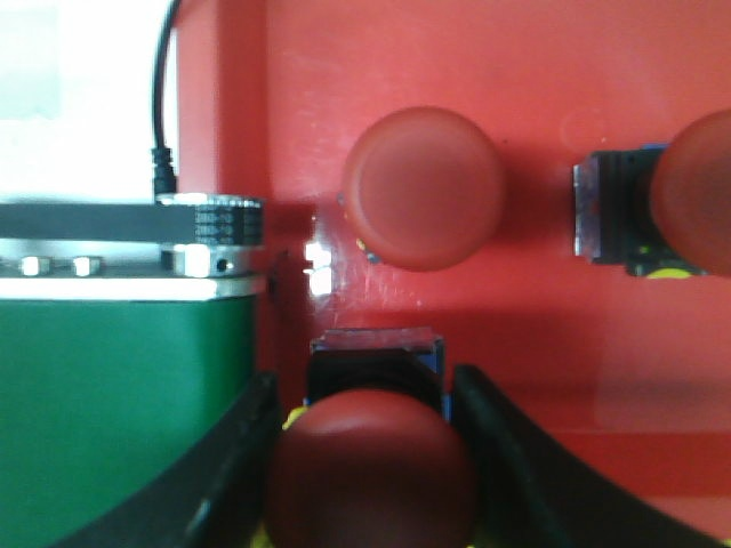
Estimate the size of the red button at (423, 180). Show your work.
Physical span ≈ 3.7 cm
Opposite edges: (423, 107), (423, 270)
Apparent span = 270 − 107 = 163 px
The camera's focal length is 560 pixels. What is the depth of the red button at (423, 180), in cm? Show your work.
Distance = focal length × physical span ÷ apparent span = 560 × 3.7 ÷ 163 = 12.7 cm
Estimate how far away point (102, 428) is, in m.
0.139
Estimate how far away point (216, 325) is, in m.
0.139
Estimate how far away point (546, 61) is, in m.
0.203
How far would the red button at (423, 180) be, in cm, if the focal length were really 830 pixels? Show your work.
Distance = focal length × physical span ÷ apparent span = 830 × 3.7 ÷ 163 = 18.8 cm
